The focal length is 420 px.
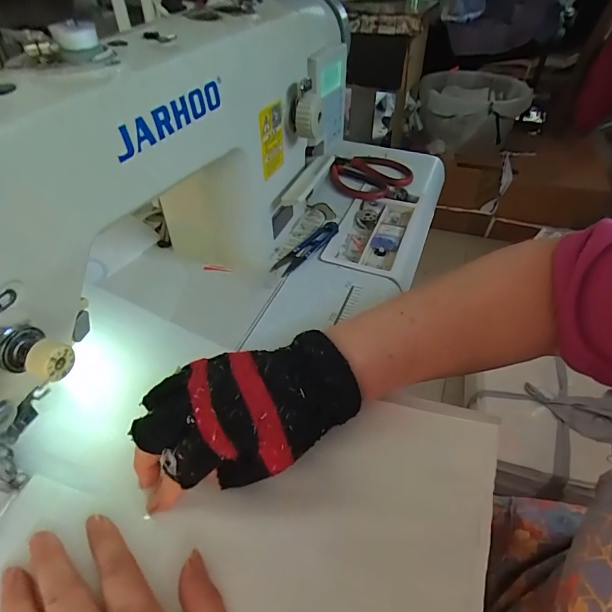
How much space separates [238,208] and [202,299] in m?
0.101

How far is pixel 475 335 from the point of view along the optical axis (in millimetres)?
326

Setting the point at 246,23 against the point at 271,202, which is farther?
the point at 271,202

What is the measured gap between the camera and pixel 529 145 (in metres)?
2.210

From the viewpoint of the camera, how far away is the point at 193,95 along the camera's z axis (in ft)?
0.956

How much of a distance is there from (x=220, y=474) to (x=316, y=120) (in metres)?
0.337

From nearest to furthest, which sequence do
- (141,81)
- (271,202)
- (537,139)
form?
1. (141,81)
2. (271,202)
3. (537,139)

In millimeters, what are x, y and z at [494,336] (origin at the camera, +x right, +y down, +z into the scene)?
(146, 23, 328)

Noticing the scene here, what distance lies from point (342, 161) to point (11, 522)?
568 millimetres

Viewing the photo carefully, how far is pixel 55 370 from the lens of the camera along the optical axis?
20.8cm

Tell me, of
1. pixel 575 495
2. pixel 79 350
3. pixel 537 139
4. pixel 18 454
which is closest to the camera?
pixel 18 454

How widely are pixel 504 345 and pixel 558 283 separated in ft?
0.197

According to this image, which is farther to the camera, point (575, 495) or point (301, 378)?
point (575, 495)

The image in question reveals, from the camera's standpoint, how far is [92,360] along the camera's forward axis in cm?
33.6

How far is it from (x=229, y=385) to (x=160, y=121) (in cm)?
17.3

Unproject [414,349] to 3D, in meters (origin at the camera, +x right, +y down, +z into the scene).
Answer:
(0.078, 0.031, 0.306)

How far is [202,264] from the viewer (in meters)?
0.464

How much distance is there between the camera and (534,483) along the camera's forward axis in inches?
35.83

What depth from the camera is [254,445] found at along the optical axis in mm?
256

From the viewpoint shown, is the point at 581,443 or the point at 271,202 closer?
the point at 271,202

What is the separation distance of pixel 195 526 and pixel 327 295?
242 millimetres

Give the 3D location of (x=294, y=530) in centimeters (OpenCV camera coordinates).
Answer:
(-0.7, 13.9, 26.2)

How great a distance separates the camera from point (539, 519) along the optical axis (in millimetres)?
376
